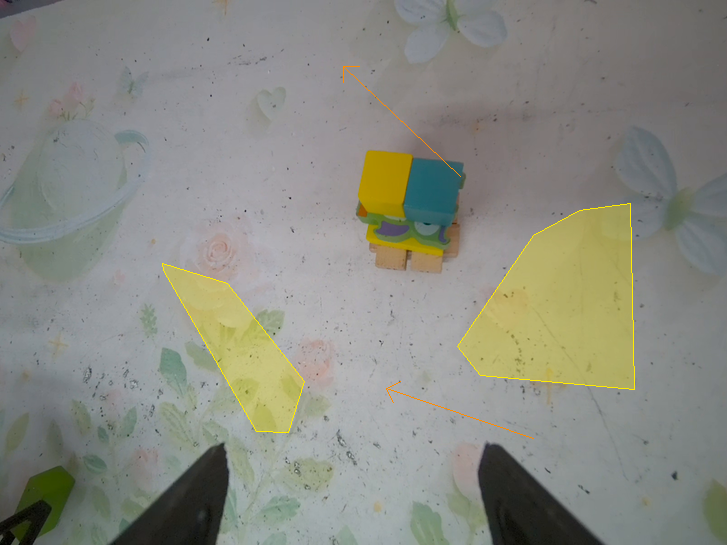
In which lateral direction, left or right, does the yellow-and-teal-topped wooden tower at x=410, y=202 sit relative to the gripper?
Right
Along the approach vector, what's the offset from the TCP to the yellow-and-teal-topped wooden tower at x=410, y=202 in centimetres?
12.6 cm
